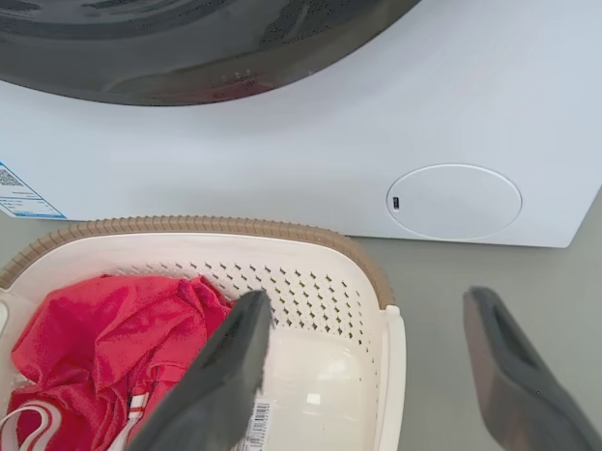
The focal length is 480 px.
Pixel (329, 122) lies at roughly 31.5cm from the camera.
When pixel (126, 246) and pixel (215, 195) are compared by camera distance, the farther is pixel (215, 195).
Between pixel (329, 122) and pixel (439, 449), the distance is 27.2cm.
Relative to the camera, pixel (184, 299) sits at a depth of 38.9cm.
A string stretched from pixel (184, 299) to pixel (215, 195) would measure 9.8cm.
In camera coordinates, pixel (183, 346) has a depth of 37.2cm.
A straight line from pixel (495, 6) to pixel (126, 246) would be 30.2cm long.
